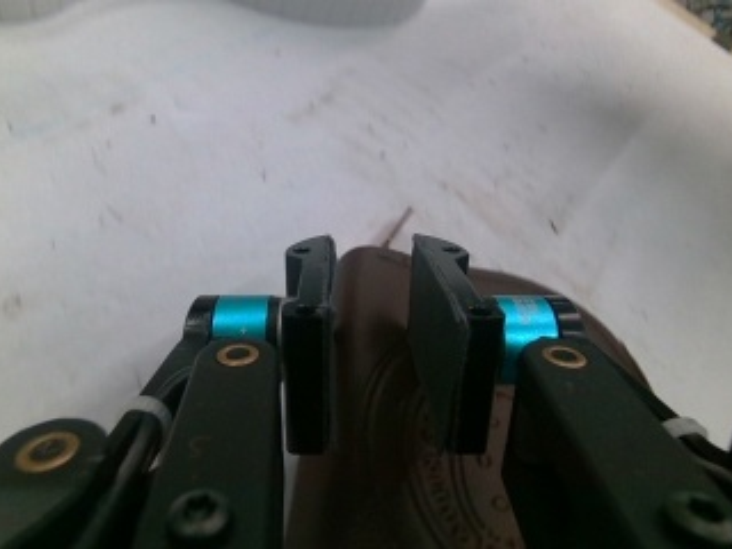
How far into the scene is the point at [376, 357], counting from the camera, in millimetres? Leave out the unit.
98
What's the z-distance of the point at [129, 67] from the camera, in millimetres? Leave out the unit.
157
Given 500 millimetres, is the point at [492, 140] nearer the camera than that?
yes
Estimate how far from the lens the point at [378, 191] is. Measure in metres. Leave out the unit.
0.170
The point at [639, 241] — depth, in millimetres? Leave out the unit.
215
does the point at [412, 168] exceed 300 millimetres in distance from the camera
no
